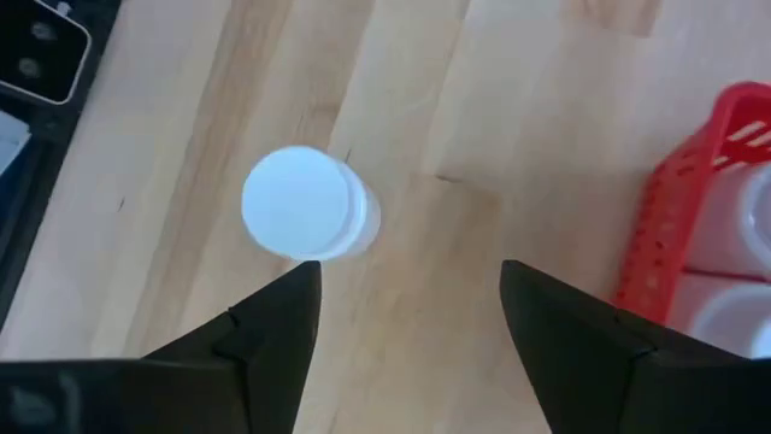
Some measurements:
Tell me the horizontal and vertical moves to align the end effector with the red basket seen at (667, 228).
A) right: 0.089 m; up: 0.003 m
B) left: 0.089 m; up: 0.003 m
Answer:
A
depth of the red basket
A) 0.524 m
B) 0.069 m
C) 0.266 m
D) 0.136 m
Answer:
D
